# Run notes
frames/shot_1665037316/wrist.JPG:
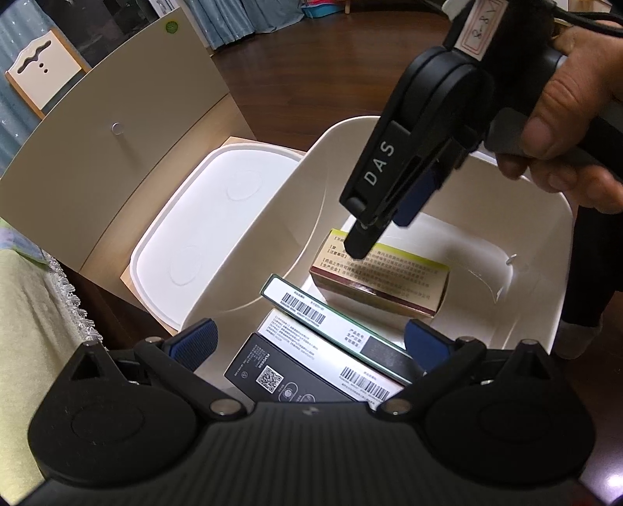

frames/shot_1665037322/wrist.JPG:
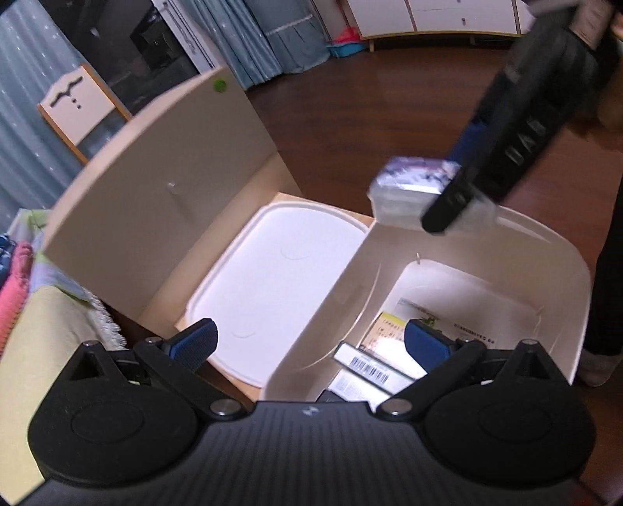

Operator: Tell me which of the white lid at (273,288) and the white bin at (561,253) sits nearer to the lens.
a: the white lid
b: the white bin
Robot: b: the white bin
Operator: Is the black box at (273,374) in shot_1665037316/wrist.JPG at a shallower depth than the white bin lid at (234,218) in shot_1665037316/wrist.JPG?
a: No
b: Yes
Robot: b: Yes
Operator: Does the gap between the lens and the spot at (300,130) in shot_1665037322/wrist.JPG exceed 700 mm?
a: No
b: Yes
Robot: b: Yes
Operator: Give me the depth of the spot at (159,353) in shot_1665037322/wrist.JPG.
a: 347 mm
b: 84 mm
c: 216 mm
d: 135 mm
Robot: b: 84 mm
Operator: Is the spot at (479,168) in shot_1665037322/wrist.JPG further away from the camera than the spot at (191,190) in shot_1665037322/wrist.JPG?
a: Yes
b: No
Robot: b: No
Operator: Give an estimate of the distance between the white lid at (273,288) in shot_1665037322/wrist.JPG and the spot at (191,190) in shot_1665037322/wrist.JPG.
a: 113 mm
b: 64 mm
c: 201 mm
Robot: c: 201 mm
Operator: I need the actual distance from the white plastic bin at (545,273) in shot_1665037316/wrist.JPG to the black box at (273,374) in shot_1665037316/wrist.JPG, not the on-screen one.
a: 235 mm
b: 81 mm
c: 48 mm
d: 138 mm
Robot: a: 235 mm
